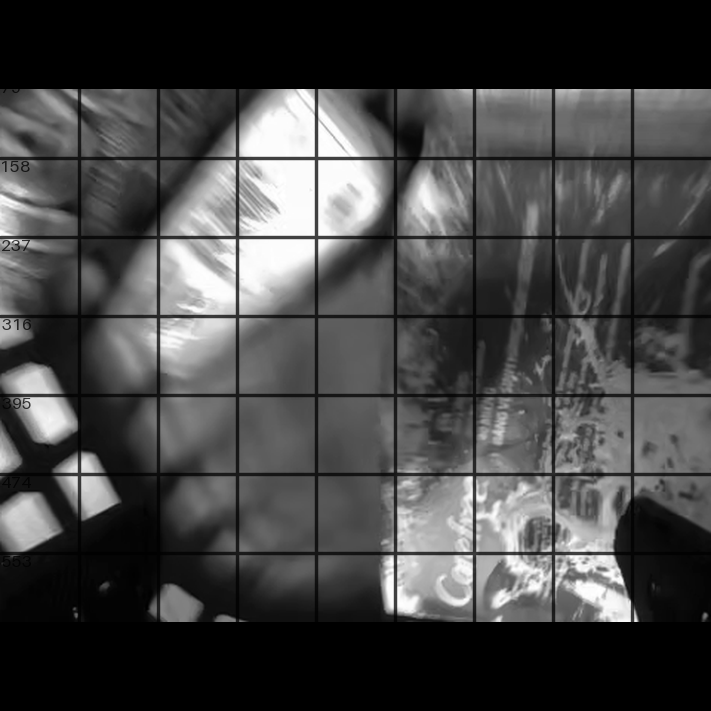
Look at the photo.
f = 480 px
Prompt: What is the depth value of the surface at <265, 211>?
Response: About 10.4cm

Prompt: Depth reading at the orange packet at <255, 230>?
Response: About 10.5cm

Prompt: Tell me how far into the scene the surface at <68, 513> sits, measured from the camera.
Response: About 17.2cm

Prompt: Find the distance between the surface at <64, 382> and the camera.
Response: About 17.6cm

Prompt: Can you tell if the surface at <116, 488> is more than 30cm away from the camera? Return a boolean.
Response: False

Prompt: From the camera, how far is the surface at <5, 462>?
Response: About 15.7cm

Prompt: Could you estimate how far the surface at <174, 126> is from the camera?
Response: About 12.6cm

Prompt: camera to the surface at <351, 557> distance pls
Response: About 19.5cm

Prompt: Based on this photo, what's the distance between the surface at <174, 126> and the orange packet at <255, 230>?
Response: About 4.5cm

